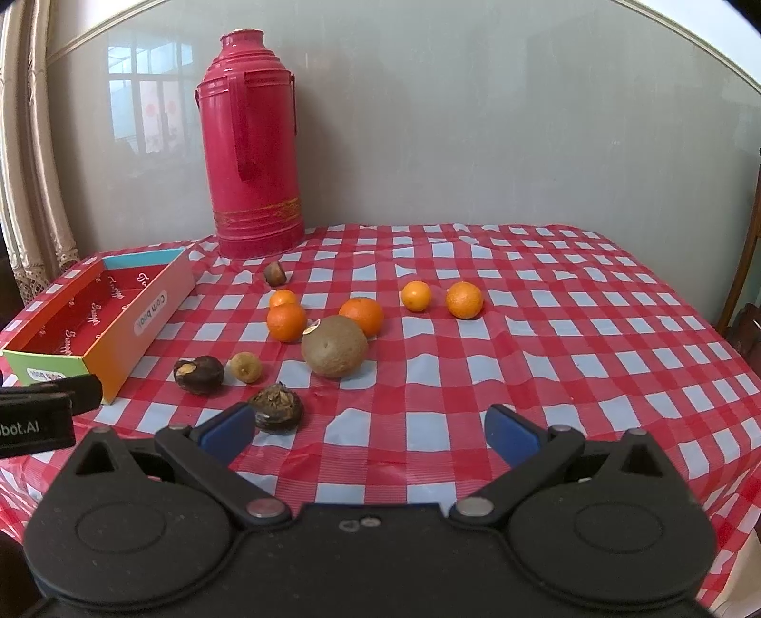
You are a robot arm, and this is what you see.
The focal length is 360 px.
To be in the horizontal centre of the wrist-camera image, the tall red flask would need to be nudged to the right.
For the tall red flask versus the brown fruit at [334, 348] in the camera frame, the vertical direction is up.
